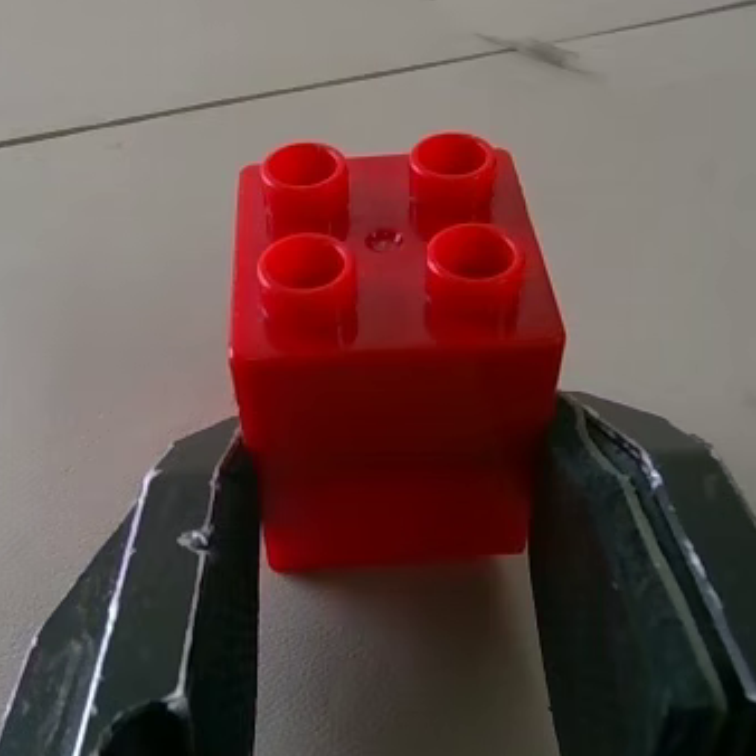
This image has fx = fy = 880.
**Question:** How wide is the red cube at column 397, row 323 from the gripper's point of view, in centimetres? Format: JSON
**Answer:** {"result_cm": 3}

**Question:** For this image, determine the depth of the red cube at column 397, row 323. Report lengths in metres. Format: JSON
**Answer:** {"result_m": 0.08}

